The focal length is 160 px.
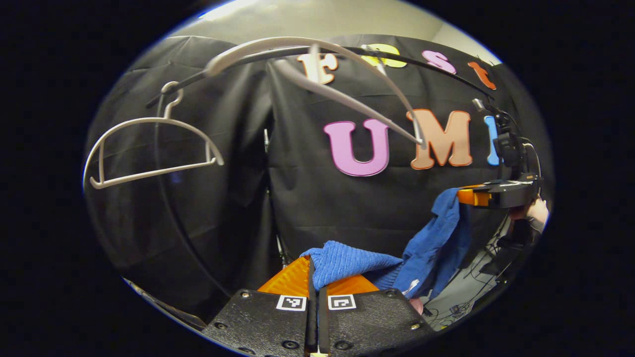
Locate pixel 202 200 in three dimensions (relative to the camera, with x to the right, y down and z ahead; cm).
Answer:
(-42.4, 8.4, 47.6)

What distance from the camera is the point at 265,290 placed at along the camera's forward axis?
0.069 meters

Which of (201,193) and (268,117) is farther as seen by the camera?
(268,117)

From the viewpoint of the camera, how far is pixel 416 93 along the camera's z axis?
48.3 cm

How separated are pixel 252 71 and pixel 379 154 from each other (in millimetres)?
926

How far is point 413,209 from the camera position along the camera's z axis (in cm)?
61.2

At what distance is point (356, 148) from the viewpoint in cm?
66.2

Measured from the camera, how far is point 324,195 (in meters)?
0.787

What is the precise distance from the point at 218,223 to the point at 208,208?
3.35 inches

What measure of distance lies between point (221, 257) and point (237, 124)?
693 millimetres

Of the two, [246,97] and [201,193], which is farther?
[246,97]

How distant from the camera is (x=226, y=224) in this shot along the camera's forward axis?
0.575 metres

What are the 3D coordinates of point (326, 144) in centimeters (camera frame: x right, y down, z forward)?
(4.6, -19.2, 72.5)

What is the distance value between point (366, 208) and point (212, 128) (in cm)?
79.0

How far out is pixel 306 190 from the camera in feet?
2.709

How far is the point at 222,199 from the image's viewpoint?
57.1 cm

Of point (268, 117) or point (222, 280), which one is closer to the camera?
point (222, 280)

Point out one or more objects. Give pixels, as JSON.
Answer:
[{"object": "blue garment", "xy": [436, 248]}, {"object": "bare white hanger", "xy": [339, 97]}, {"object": "black rail", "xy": [208, 73]}]
